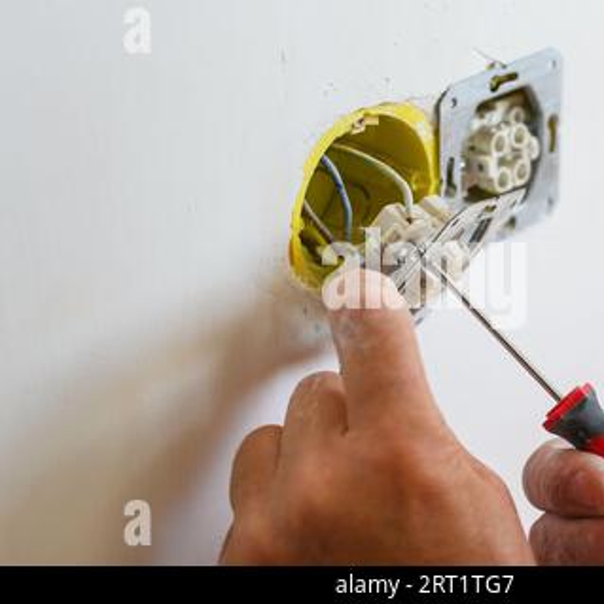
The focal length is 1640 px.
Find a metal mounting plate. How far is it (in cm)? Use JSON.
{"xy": [542, 125], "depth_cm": 67.5}
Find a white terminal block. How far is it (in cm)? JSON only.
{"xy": [500, 148], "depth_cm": 65.7}
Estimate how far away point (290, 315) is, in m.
0.61
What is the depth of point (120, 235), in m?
0.55
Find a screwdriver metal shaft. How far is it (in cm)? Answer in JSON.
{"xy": [493, 330], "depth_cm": 59.1}
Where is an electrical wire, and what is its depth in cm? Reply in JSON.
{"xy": [341, 194], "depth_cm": 62.0}
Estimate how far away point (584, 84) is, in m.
0.68
